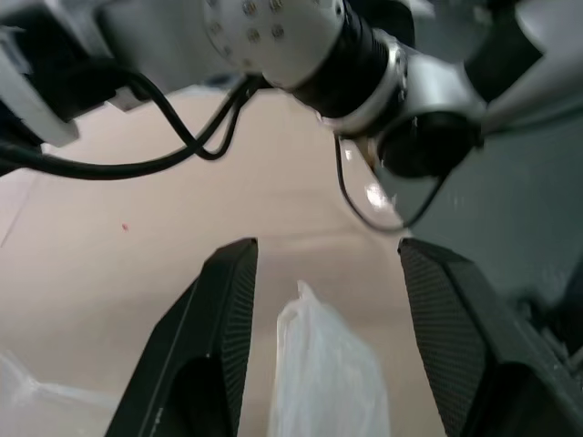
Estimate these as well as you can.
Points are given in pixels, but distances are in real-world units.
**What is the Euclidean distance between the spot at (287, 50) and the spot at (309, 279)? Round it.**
The distance is about 7in.

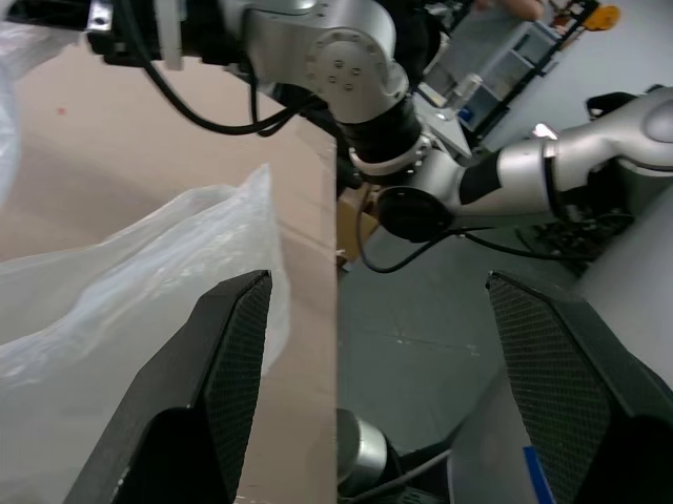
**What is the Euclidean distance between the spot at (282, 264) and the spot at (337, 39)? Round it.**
The distance is about 7in.

